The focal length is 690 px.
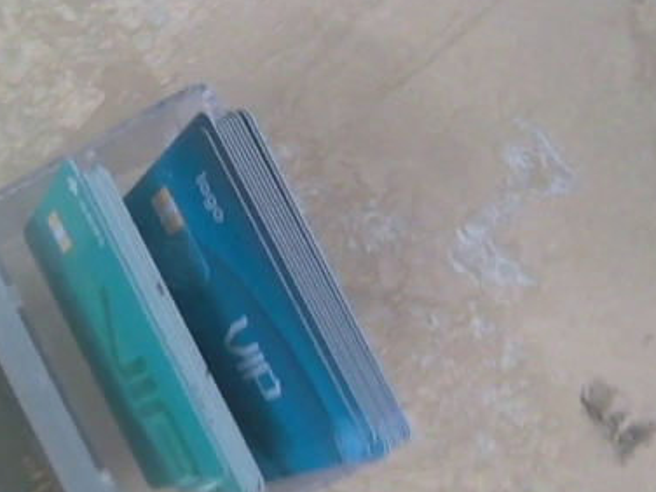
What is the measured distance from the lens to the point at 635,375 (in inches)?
9.38

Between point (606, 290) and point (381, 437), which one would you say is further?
point (606, 290)

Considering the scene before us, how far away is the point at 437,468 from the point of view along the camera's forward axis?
8.95 inches

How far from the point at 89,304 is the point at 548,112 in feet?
0.554

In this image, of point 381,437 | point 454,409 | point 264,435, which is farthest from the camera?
point 454,409

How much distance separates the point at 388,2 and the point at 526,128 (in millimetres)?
65

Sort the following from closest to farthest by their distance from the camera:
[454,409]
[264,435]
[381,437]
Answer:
[381,437], [264,435], [454,409]

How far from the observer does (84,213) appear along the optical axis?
0.552 feet

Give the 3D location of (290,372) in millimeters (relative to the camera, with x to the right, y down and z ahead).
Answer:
(-9, 31, 164)

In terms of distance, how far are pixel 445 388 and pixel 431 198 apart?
0.065 metres

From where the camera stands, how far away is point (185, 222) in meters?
0.174

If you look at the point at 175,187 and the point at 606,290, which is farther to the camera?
the point at 606,290

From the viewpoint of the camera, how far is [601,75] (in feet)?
0.825

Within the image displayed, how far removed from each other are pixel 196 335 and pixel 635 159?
16.9 centimetres

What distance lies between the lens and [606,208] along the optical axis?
9.65 inches

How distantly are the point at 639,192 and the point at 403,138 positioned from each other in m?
0.087

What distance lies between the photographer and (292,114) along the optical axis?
238 millimetres

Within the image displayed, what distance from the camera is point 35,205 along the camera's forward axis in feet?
0.610

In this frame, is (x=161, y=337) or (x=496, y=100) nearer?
(x=161, y=337)

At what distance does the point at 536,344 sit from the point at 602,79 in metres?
0.099

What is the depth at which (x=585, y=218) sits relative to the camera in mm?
244

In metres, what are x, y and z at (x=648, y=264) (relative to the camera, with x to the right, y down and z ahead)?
(0.114, 0.007, 0.244)

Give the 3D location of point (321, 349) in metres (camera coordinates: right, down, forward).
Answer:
(-0.001, 0.024, 0.156)
